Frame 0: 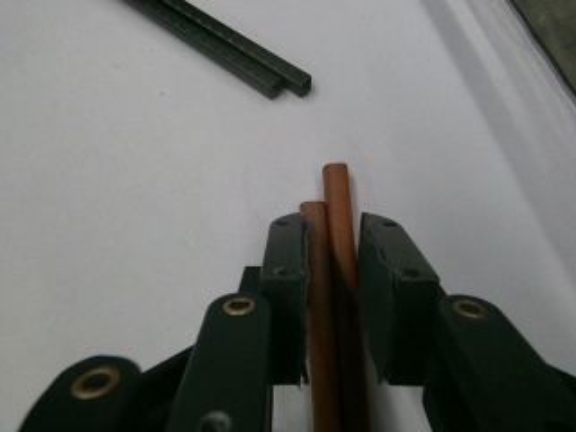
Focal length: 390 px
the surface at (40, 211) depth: 122 millimeters
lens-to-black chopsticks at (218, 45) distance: 134 millimeters
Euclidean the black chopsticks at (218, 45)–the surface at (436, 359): 118 millimeters
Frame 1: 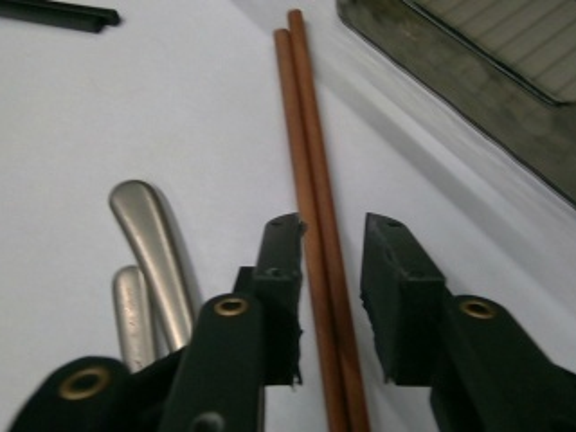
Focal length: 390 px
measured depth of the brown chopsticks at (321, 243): 138 millimeters
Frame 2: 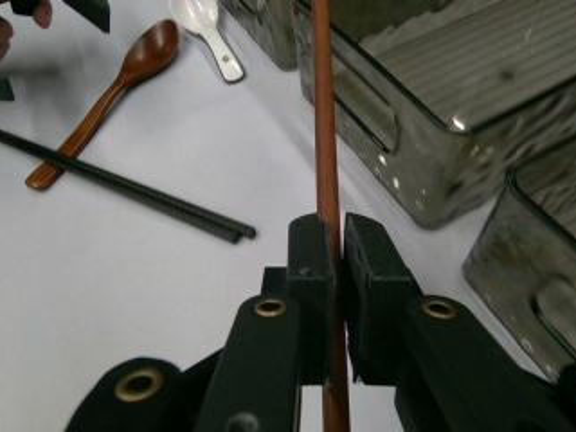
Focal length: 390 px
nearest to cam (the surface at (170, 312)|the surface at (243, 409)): the surface at (243, 409)
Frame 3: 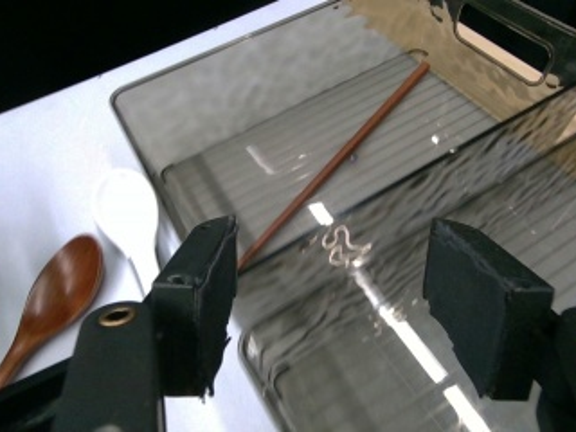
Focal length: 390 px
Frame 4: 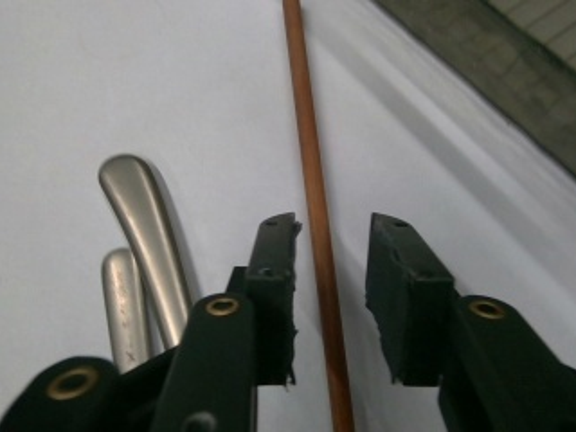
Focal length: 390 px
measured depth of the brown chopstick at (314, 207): 131 millimeters
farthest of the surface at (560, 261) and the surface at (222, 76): the surface at (222, 76)
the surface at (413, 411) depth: 109 millimeters
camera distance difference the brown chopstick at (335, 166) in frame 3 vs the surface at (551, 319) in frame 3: 216 millimeters
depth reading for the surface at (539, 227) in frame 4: 123 millimeters
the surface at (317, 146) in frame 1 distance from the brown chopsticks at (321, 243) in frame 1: 40 millimeters
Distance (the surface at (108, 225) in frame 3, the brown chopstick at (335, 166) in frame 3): 164 millimeters
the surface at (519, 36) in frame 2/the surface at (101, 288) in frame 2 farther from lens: the surface at (519, 36) in frame 2
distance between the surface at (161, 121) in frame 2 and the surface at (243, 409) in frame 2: 283 millimeters
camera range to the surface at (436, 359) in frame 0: 67 millimeters
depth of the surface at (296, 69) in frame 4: 152 millimeters
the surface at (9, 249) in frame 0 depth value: 118 millimeters
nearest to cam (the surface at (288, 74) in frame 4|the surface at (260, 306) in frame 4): the surface at (260, 306) in frame 4
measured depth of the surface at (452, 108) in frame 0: 128 millimeters
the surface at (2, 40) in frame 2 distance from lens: 298 millimeters
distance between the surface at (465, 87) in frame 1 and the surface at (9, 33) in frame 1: 234 millimeters
